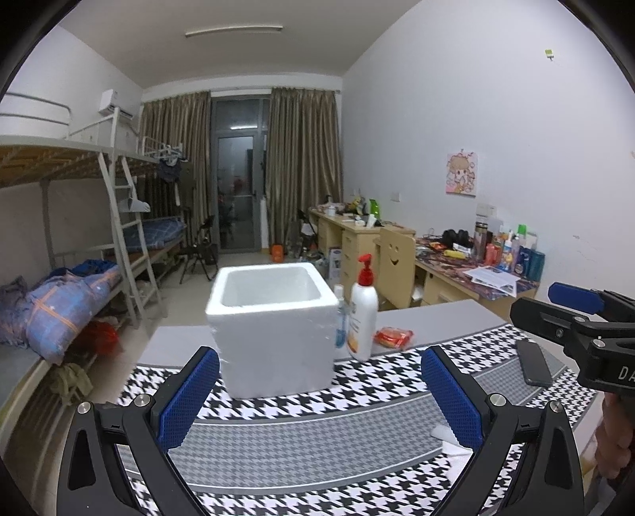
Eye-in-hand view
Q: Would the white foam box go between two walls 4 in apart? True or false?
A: False
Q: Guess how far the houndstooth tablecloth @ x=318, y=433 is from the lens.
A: The houndstooth tablecloth sits about 11.2 in away.
